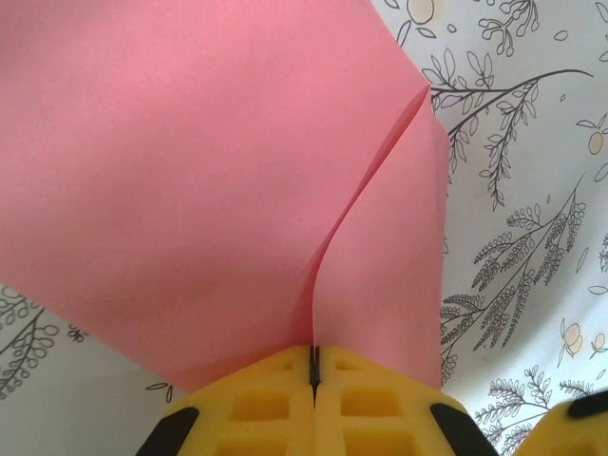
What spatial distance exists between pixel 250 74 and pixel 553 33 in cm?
10.5

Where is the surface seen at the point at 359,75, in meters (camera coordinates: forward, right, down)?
(0.091, 0.013, -0.038)

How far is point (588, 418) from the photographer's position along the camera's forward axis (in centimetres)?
8.3

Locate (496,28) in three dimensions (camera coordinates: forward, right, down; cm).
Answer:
(10.9, 5.6, -6.0)

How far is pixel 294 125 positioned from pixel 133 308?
5.2 cm

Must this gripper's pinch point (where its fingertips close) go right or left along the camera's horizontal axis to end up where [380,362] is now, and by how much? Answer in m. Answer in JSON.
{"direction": "right", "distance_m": 0.018}

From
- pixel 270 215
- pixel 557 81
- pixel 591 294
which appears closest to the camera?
pixel 270 215

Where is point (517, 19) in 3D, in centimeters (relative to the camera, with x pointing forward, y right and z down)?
(11.2, 6.4, -6.4)

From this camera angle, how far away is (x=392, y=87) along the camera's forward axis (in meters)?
0.095

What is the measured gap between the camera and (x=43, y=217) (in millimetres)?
66

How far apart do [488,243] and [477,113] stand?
1.60 inches

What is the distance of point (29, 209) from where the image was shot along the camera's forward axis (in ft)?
0.214

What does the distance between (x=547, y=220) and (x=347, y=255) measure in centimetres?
8.3

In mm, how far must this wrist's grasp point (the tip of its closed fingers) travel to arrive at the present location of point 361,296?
21

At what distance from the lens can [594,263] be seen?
14.4cm

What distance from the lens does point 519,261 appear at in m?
0.125

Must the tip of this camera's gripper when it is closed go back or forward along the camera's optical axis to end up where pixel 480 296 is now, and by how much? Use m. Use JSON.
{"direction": "forward", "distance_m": 0.026}

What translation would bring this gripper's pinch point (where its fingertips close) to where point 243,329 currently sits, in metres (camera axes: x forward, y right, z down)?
(-0.008, -0.017, -0.011)

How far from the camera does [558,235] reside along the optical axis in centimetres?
13.2

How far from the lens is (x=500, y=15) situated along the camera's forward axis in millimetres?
109

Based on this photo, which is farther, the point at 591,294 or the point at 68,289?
the point at 591,294

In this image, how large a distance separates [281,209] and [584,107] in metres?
0.120

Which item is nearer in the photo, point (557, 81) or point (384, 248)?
point (384, 248)

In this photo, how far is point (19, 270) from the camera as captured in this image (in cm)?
6.7

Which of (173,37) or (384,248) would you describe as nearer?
(173,37)

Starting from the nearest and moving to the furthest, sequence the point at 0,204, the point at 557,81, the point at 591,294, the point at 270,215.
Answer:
the point at 0,204, the point at 270,215, the point at 557,81, the point at 591,294
